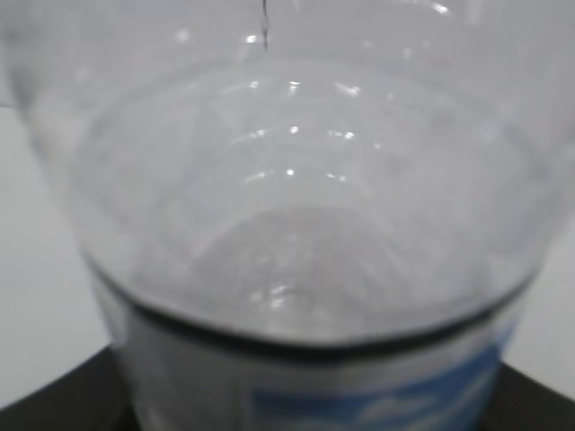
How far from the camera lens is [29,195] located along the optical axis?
1.435 feet

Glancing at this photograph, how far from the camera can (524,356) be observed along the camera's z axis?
0.980 feet

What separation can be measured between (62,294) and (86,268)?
2.9 cm

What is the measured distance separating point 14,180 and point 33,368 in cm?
25.1

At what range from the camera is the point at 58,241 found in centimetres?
38.2

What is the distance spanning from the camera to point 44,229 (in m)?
0.395

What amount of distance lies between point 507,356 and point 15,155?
1.711 feet

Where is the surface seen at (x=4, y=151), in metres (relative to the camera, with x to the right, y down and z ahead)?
(-0.326, -0.055, 0.508)

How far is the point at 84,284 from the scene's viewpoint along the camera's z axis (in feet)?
1.122

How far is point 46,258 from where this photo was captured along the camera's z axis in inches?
14.34

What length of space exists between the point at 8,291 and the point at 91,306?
2.66 inches

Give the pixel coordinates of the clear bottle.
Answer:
[296,224]

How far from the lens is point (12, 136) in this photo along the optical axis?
538 mm

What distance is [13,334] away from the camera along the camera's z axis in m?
0.302

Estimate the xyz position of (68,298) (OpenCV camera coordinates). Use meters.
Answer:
(-0.164, 0.074, 0.330)
